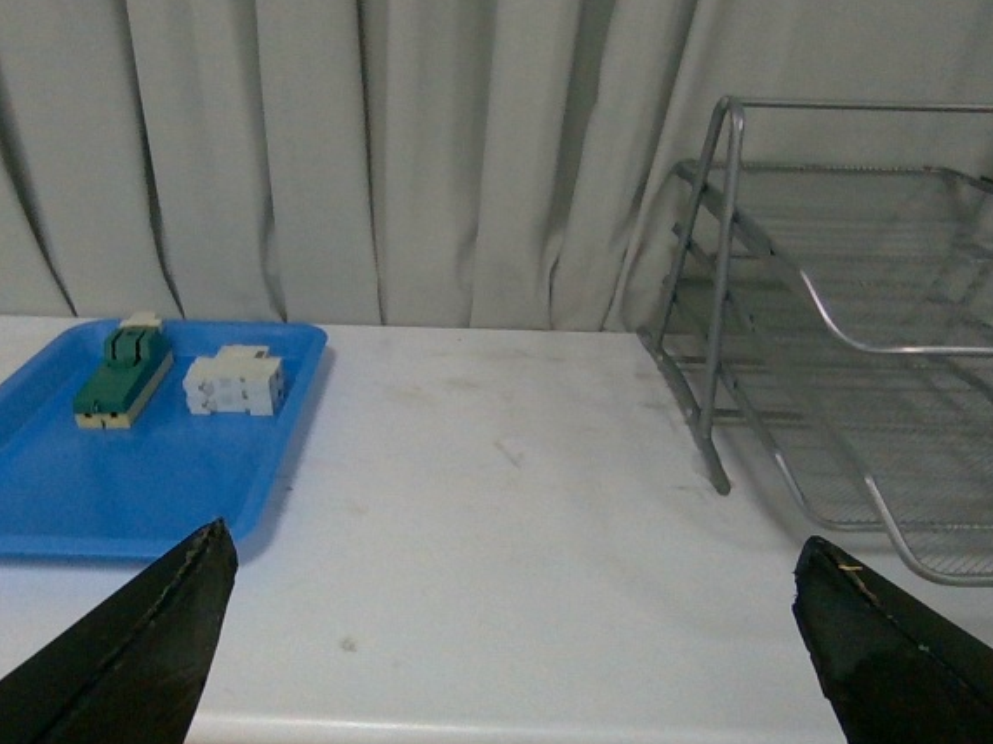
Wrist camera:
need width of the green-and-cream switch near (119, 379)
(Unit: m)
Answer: 0.06 m wide.
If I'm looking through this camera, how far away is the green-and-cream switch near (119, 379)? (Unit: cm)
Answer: 61 cm.
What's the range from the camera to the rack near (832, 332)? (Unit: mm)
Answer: I'd estimate 402 mm.
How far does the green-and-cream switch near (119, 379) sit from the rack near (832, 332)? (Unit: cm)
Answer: Best guess: 55 cm.
